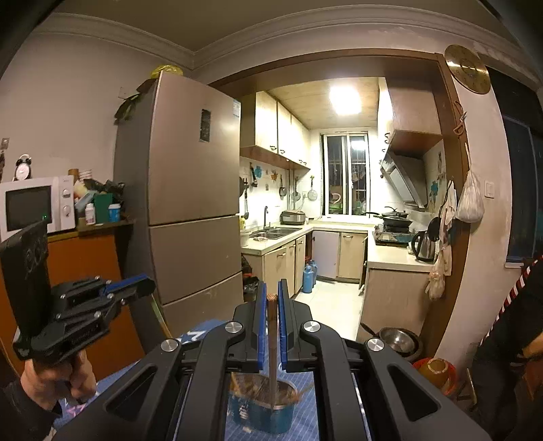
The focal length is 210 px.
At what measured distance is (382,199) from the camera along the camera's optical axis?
9.144ft

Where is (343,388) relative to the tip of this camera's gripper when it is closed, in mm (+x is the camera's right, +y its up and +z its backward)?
(19, -6, 87)

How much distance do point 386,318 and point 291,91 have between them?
89.06 inches

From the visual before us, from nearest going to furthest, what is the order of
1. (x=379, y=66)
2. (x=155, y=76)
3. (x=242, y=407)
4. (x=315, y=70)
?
(x=242, y=407), (x=155, y=76), (x=379, y=66), (x=315, y=70)

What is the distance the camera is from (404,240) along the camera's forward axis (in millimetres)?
1575

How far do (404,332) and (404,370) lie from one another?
1.553m

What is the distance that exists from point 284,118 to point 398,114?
4.870ft

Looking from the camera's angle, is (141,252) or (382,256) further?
(382,256)

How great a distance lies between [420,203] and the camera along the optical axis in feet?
4.953

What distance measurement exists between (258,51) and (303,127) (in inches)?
71.47

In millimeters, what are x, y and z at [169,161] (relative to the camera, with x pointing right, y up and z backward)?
(-418, 289, -764)

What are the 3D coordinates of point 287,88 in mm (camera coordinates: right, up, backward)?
(170, 1453, -1758)

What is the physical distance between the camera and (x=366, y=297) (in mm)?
1287

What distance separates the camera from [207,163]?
94.3 cm

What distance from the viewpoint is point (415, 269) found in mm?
1109

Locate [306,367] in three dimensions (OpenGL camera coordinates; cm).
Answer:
(1.3, -4.8, -6.2)

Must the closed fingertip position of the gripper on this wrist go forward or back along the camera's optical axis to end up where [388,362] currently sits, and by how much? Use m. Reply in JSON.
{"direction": "back", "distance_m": 0.081}

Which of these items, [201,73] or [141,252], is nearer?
[141,252]

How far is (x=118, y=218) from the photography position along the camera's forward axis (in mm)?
768

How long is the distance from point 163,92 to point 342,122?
2.694 metres

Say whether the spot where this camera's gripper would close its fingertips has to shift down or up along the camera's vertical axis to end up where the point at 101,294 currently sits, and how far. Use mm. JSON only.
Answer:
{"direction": "down", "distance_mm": 25}

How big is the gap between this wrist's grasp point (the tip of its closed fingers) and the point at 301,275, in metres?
2.491

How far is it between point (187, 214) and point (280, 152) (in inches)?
60.97

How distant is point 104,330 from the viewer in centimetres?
11.2

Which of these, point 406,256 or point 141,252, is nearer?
point 141,252

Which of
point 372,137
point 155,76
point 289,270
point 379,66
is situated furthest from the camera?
point 372,137

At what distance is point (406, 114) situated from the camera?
3.270ft
